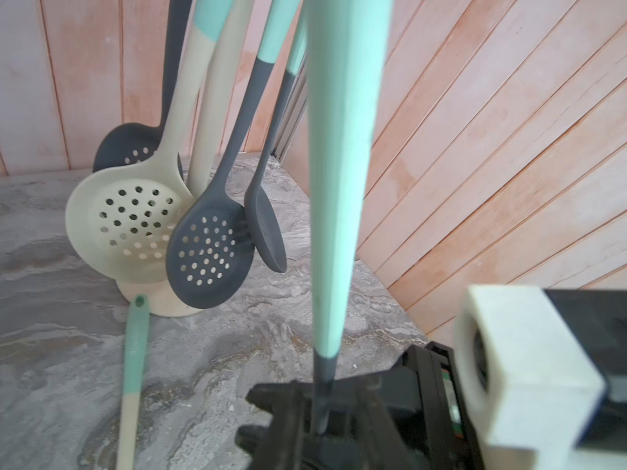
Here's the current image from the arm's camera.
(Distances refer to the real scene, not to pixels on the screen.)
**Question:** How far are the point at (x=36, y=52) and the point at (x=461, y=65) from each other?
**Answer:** 22.7 inches

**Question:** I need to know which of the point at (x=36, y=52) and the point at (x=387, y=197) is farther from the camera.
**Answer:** The point at (x=387, y=197)

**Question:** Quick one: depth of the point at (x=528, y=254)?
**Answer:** 17.7 inches

